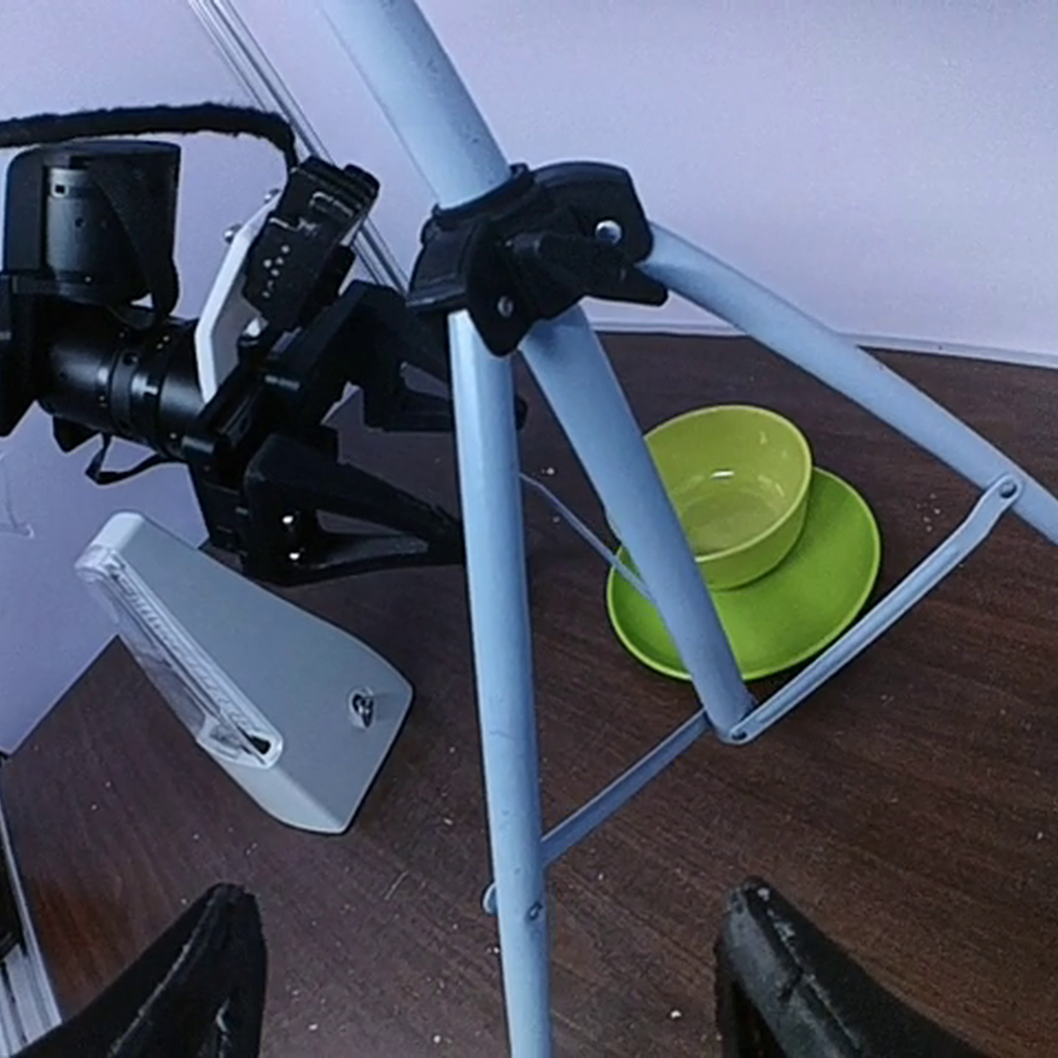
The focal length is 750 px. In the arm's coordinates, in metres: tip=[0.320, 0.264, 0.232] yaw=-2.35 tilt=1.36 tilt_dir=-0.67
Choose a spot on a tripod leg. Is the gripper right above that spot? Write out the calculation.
Tripod leg: pixel (679, 265)
Going straight down, the gripper lands: below the picture
Gap right in the picture ≈ 0.064 m
Gap up in the picture ≈ 0.130 m
Picture right, in the arm's axes = (cos(yaw), sin(yaw)) = (cos(-2.35), sin(-2.35)) = (-0.703, -0.711)
Picture up, in the arm's axes = (-sin(yaw), cos(yaw)) = (0.711, -0.703)
Move = gap right × picture right + gap up × picture up = 0.064 × (-0.703, -0.711) + 0.130 × (0.711, -0.703) = (0.047, -0.137) m
Target = tip + move = (0.320, 0.264) + (0.047, -0.137) = (0.367, 0.127) m
Distance to move = √(0.047² + (-0.137)²) = 0.145 m
Lined up (within 0.02 m)? 0.145 ≥ 0.02, so no
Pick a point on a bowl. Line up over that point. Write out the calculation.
Bowl: pixel (735, 461)
Going straight down, the gripper lands: below the picture
Gap right in the picture ≈ 0.076 m
Gap up in the picture ≈ 0.313 m
Picture right, in the arm's axes = (cos(yaw), sin(yaw)) = (cos(-2.35), sin(-2.35)) = (-0.703, -0.711)
Picture up, in the arm's axes = (-sin(yaw), cos(yaw)) = (0.711, -0.703)
Move = gap right × picture right + gap up × picture up = 0.076 × (-0.703, -0.711) + 0.313 × (0.711, -0.703) = (0.169, -0.274) m
Target = tip + move = (0.320, 0.264) + (0.169, -0.274) = (0.489, -0.010) m
Distance to move = √(0.169² + (-0.274)²) = 0.322 m
Lined up before moving (within 0.02 m)? 0.322 ≥ 0.02, so no
